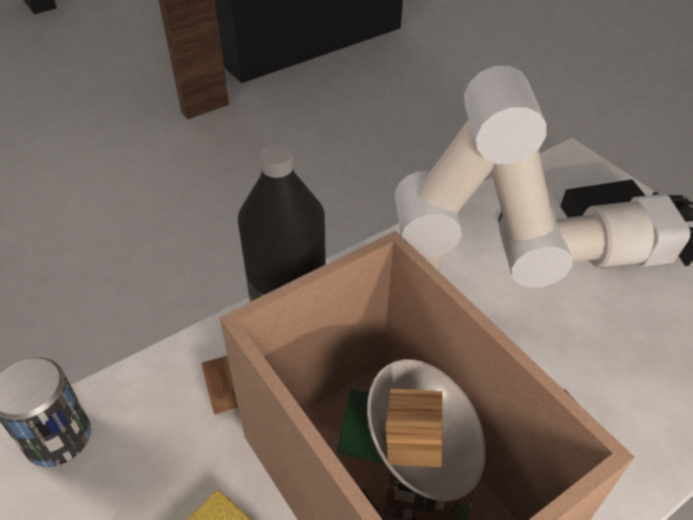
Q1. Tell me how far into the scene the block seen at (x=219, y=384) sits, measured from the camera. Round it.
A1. Approx. 75 centimeters.

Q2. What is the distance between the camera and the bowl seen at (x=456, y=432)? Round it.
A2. Approx. 64 centimeters.

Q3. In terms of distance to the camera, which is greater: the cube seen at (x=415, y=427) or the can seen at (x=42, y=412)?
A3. The can.

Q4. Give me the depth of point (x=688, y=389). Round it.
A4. Approx. 80 centimeters.

